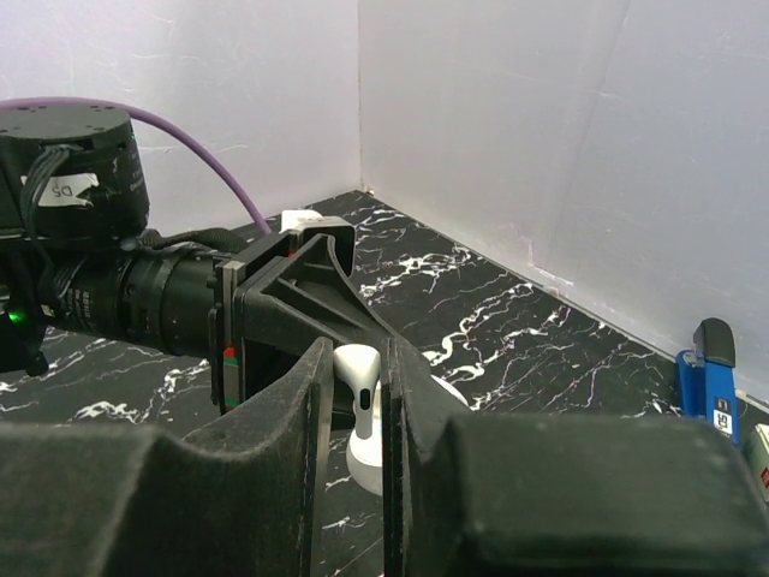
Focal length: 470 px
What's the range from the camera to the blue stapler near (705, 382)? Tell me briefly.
In this image, the depth of the blue stapler near (705, 382) is roughly 16.6 inches.
